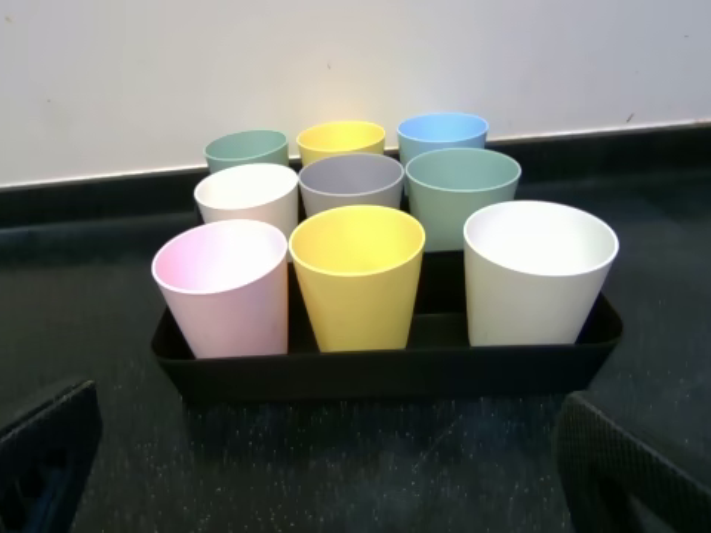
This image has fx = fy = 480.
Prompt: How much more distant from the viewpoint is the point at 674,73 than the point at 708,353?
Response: Estimated 15.3 centimetres.

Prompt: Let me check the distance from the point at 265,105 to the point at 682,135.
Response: About 39.0 centimetres.

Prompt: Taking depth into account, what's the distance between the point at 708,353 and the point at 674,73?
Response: Around 28.2 centimetres, point to point.

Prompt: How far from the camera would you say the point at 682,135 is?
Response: About 48.0 centimetres from the camera.

